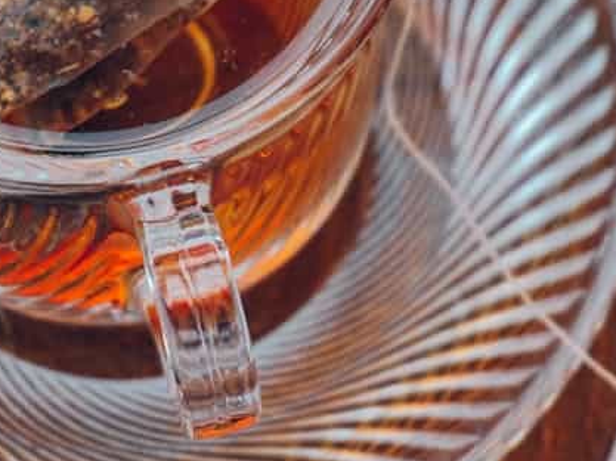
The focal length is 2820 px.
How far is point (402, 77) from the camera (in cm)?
43.6
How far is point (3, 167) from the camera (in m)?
0.36
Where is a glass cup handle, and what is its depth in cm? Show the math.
Pixel: (197, 309)
Endpoints: (166, 189), (226, 433)
Span in the image = √((226 − 166)² + (433 − 189)²) = 251 px
Real span ≈ 3.2 cm
Depth = focal length × real span ÷ span in the image = 2820 × 3.2 ÷ 251 = 36.0 cm
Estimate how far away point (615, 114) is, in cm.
42.3
